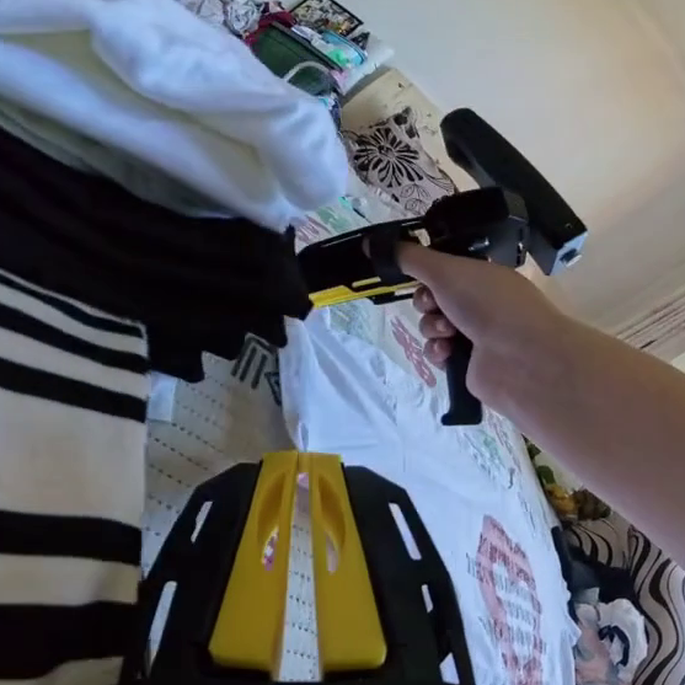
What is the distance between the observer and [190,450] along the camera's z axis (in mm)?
172

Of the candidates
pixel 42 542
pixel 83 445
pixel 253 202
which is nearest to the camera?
pixel 42 542

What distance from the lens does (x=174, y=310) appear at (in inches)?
5.43

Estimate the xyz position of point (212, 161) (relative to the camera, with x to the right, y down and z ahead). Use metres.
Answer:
(-0.043, -0.067, 0.112)

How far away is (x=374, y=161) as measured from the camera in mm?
1583

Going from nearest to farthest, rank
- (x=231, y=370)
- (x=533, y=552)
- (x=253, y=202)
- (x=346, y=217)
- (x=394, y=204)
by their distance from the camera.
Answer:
(x=253, y=202) < (x=231, y=370) < (x=533, y=552) < (x=346, y=217) < (x=394, y=204)

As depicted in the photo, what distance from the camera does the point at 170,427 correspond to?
0.17 m

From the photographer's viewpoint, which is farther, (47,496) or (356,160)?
(356,160)

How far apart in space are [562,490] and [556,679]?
0.83 metres

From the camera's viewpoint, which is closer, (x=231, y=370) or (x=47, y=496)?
(x=47, y=496)

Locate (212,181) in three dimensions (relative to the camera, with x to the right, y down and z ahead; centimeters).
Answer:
(-4.5, -6.1, 11.7)

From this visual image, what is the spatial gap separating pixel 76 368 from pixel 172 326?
50 millimetres

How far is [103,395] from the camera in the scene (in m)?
0.09

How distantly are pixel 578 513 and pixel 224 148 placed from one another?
1653 mm

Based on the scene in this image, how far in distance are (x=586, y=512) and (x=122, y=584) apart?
5.508ft

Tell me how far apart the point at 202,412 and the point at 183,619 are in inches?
6.11

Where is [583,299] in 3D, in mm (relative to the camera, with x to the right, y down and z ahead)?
(1672, -403, 2160)

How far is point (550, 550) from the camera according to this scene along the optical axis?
0.69 metres

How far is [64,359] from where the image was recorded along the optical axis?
90 millimetres

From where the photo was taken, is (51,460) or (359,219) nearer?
(51,460)

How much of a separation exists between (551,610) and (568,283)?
2.20 m

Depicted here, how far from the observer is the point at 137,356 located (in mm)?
118

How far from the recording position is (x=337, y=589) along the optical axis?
0.06m
